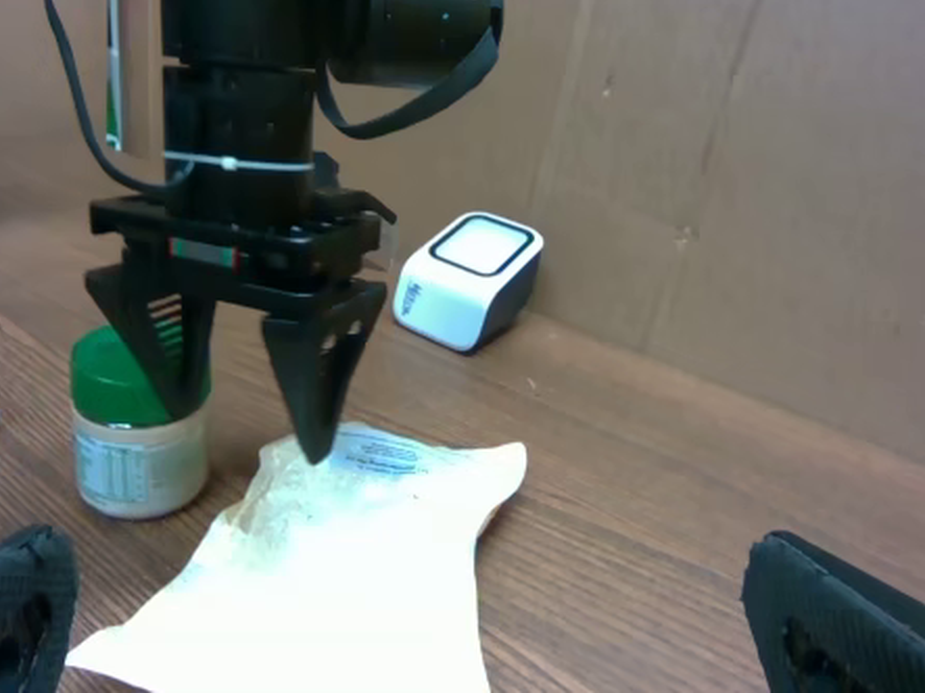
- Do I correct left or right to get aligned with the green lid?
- Left
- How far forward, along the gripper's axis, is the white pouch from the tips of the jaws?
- Approx. 13.9 cm
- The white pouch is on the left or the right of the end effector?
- Left
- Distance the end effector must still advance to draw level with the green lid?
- Approx. 19.4 cm
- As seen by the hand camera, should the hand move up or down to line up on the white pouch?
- Down
